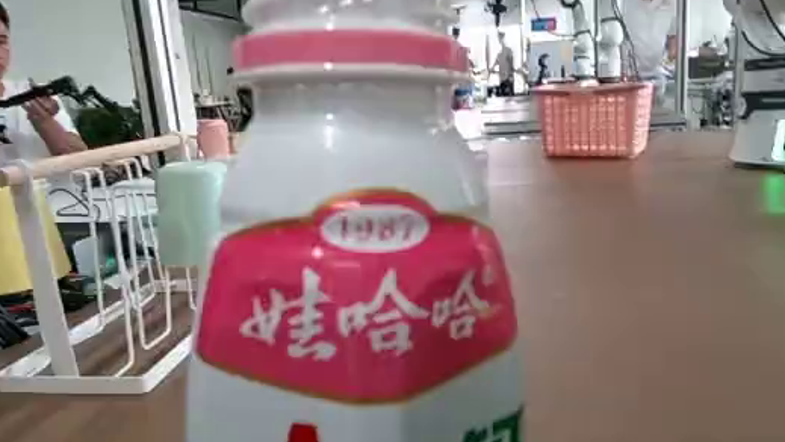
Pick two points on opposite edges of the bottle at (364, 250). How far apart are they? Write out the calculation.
Real span: about 4.6 cm
Endpoints: (212, 250), (501, 250)
Span in pixels = 501 - 212 = 289 px
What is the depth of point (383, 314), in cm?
8.2
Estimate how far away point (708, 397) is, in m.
0.386
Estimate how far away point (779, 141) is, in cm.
110.7
